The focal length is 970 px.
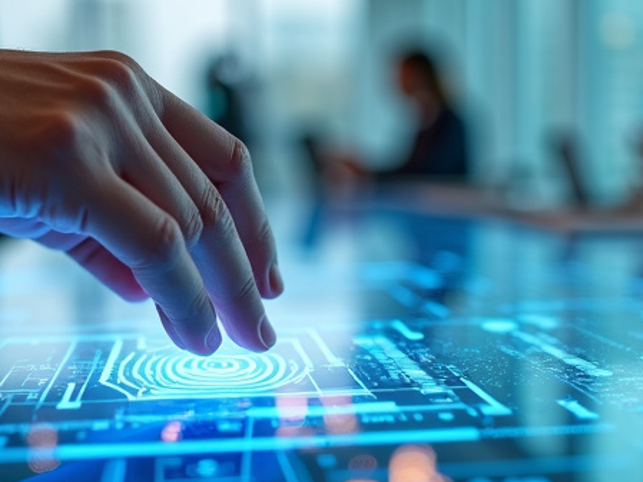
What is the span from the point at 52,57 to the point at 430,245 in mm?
1083

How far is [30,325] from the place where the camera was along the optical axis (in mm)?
808

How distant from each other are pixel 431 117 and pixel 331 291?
14.5ft

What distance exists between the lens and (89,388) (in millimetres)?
564

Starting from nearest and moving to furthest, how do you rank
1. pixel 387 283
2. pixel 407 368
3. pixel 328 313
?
1. pixel 407 368
2. pixel 328 313
3. pixel 387 283

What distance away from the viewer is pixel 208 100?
6825mm

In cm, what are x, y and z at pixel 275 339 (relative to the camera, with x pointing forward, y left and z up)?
(68, 3, -7)

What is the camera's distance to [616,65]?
637cm

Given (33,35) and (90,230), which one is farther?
(33,35)

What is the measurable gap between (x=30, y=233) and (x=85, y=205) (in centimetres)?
28

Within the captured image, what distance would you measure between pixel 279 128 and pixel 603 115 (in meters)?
4.52

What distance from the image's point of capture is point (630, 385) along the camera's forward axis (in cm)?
56

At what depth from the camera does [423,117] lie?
550 cm

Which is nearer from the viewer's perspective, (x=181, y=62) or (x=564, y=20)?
(x=564, y=20)

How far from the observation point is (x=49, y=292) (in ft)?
3.39

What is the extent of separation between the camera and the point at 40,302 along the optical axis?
3.13ft

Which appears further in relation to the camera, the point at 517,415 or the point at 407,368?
the point at 407,368

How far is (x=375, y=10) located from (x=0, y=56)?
10015 millimetres

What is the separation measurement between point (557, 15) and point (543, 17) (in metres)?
0.42

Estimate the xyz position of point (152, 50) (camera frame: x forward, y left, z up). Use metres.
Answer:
(9.87, 1.71, 1.92)

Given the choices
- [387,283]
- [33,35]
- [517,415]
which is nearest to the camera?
[517,415]

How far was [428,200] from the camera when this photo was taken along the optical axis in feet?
9.77

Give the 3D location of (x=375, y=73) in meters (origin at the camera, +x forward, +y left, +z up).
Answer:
(10.35, -0.57, 1.76)
